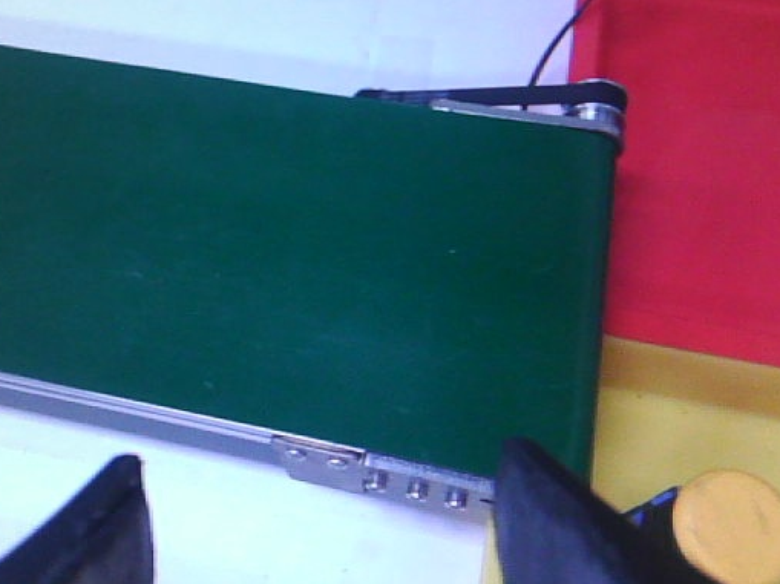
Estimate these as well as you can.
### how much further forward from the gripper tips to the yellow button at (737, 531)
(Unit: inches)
4.1 in

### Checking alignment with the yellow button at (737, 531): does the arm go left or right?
Right

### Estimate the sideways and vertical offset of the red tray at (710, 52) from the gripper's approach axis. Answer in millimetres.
205 mm right / 52 mm up

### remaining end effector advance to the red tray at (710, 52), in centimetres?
32.9 cm

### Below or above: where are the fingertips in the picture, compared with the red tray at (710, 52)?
Below

